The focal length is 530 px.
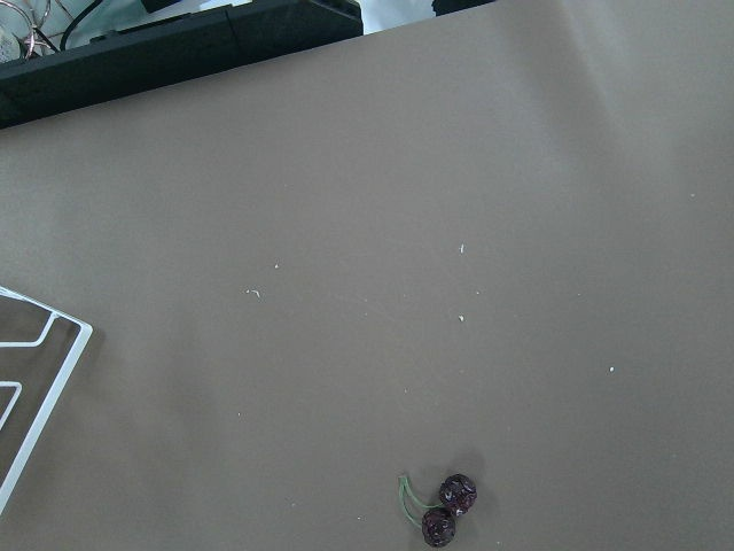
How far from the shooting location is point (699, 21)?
1.493 feet

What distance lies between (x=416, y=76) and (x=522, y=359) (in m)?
0.247

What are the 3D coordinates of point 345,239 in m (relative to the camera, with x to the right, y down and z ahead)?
(-0.017, -0.031, 0.421)

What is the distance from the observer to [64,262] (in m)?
0.420

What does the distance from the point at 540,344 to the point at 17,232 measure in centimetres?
42.0

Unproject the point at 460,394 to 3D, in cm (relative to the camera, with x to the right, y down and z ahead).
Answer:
(6.9, 8.6, 39.6)

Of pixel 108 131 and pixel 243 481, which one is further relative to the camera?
pixel 108 131

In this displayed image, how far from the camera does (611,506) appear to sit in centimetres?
37.9

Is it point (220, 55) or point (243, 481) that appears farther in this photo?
point (220, 55)

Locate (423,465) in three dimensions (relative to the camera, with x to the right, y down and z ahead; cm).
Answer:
(4.1, 13.5, 38.6)

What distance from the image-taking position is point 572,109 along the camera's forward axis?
44.0 centimetres

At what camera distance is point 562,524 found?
377 millimetres

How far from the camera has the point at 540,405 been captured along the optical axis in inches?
15.49

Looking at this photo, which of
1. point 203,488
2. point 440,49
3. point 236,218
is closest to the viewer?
point 203,488

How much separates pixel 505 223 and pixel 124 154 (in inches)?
12.36

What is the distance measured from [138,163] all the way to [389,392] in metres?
0.273

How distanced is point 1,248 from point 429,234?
0.340m

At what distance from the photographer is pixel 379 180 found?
43.0 cm

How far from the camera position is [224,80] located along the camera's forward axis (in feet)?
1.477

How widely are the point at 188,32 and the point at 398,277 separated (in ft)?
0.811

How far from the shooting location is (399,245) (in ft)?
1.375

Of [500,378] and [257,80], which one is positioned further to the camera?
[257,80]

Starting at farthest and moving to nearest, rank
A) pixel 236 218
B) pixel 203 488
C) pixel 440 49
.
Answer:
pixel 440 49 → pixel 236 218 → pixel 203 488
